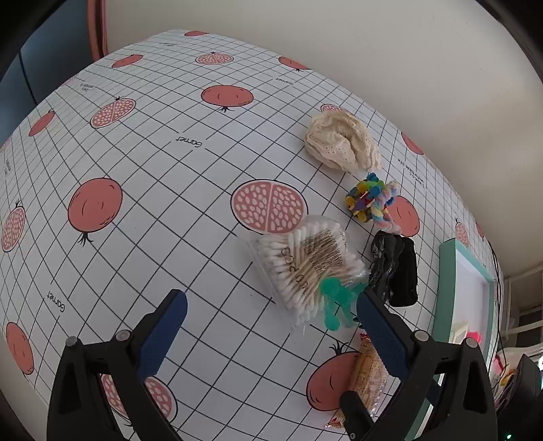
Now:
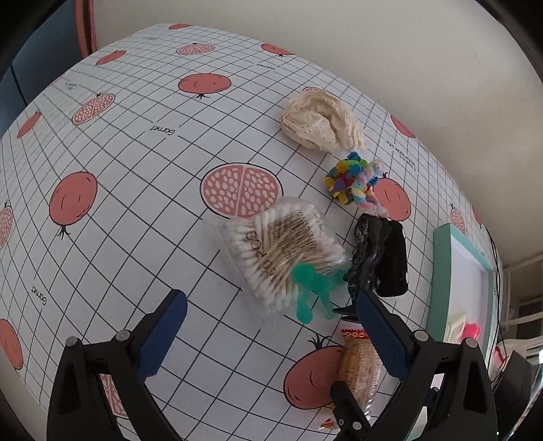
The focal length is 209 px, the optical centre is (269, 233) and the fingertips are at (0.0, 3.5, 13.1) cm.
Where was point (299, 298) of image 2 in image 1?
[325, 309]
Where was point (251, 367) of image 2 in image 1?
[278, 372]
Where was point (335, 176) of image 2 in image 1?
[355, 196]
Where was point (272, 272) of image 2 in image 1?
[304, 286]
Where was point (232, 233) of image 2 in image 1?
[266, 249]
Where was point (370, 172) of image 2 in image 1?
[388, 193]
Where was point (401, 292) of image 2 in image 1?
[411, 303]
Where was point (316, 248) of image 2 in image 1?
[341, 263]
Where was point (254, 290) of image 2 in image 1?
[286, 301]
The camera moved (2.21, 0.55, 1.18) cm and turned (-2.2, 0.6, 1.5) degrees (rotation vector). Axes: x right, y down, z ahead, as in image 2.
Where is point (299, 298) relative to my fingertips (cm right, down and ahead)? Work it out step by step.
In image 1: (325, 309)
Lens distortion: too large to triangulate
Estimated depth ≈ 13.7 cm
Right of the camera ≈ 2.0 cm
Down from the camera ≈ 4.5 cm
From the fingertips = (right, down, depth) − fingertips = (2.0, 4.5, 13.7) − (0.0, 3.5, 13.1) = (2.0, 1.0, 0.6) cm
If I closed now, would that point be between the fingertips? maybe
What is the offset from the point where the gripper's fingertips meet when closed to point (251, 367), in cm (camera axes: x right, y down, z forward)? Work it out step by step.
In image 1: (278, 372)
Lens distortion: too large to triangulate
Estimated depth ≈ 13.3 cm
Right of the camera ≈ -1.4 cm
Down from the camera ≈ 10.0 cm
From the fingertips = (right, down, depth) − fingertips = (-1.4, 10.0, 13.3) − (0.0, 3.5, 13.1) = (-1.4, 6.5, 0.2) cm
If I closed now, would that point be between the fingertips? no
